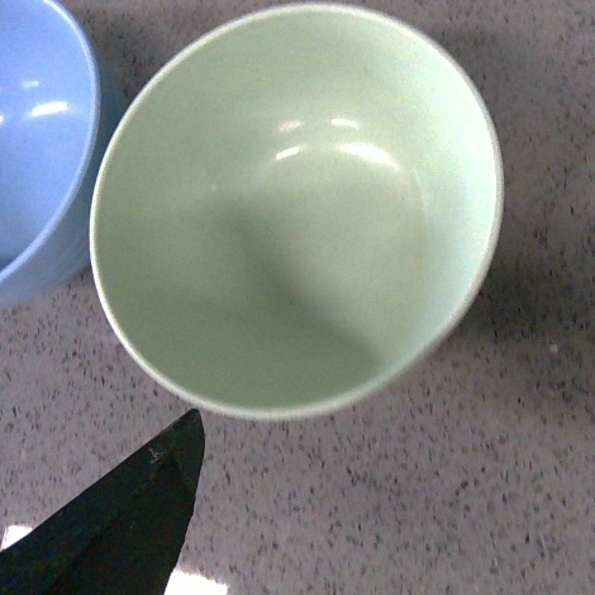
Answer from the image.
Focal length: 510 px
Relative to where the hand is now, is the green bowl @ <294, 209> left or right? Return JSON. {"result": "left"}
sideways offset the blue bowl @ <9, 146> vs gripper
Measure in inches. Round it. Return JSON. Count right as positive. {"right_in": -7}
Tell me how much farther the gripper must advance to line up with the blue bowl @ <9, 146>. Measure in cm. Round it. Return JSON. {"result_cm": 18}
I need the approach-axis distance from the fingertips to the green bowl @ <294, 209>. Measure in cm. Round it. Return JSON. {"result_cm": 13}
